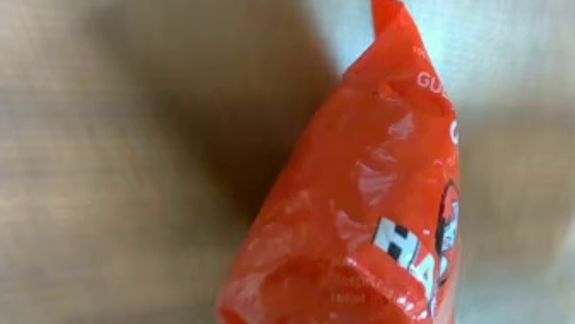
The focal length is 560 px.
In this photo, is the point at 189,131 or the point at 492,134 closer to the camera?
the point at 189,131

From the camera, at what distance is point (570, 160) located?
202 mm

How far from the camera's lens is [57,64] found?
0.352 ft

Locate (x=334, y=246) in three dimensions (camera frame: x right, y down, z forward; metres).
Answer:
(0.007, 0.012, 0.076)

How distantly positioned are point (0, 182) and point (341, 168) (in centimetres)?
6.4

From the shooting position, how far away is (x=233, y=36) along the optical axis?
12.3 centimetres

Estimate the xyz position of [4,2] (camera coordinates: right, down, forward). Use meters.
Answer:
(-0.048, -0.027, 0.101)

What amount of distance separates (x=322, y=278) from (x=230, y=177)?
0.06 metres

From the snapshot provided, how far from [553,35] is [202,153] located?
0.419 feet

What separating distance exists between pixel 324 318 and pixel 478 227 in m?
0.13

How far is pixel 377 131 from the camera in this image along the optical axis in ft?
0.30

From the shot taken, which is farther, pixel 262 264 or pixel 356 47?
pixel 356 47

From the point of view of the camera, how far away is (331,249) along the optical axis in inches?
3.00

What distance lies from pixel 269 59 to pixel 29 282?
68mm

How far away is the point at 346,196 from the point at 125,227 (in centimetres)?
5.8

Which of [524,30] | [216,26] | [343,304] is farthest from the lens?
[524,30]

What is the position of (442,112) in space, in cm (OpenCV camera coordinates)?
(2.8, -0.9, 9.8)

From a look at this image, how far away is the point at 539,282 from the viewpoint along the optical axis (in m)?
0.21

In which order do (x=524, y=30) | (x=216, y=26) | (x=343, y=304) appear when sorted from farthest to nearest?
(x=524, y=30) > (x=216, y=26) > (x=343, y=304)

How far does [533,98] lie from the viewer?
18.2 centimetres

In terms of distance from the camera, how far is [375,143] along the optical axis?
0.09 m

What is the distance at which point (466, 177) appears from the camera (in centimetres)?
17.4

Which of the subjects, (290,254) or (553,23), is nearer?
(290,254)
